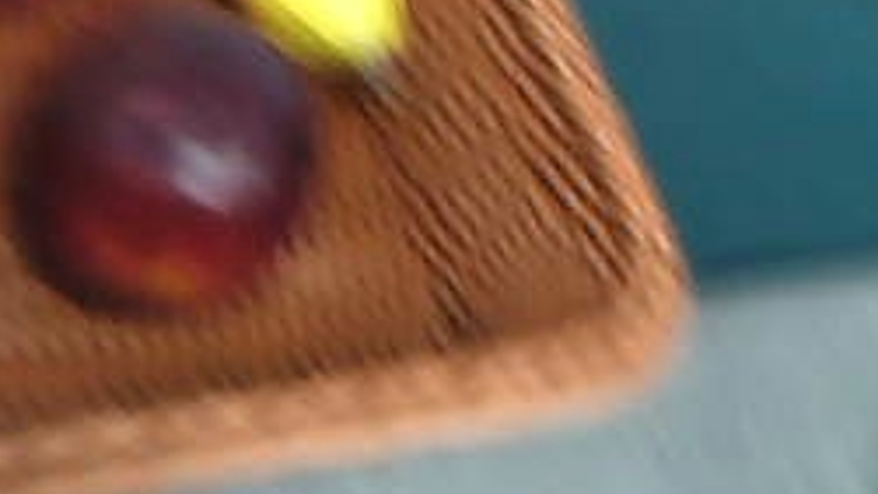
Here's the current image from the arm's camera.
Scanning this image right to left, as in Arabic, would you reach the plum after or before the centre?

after

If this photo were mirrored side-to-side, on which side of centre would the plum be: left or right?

right

